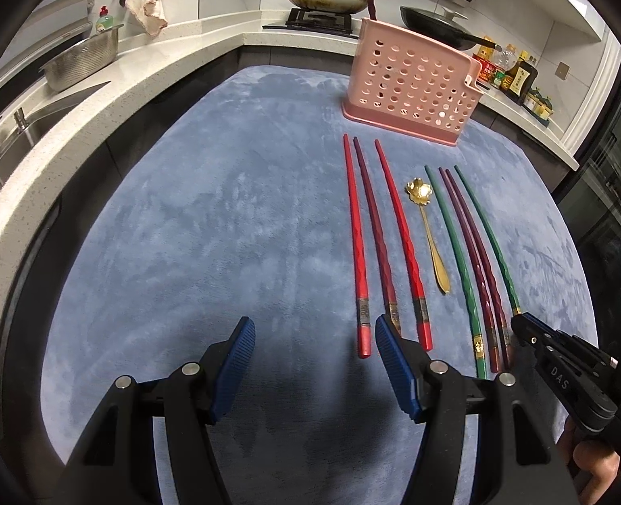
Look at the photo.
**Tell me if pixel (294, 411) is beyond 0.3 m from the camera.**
nope

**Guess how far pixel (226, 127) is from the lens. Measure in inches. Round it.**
Depth: 10 in.

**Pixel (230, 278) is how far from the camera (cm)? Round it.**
The depth is 16 cm.

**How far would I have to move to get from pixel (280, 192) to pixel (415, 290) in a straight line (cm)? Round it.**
~14 cm

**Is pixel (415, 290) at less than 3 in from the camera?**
nope

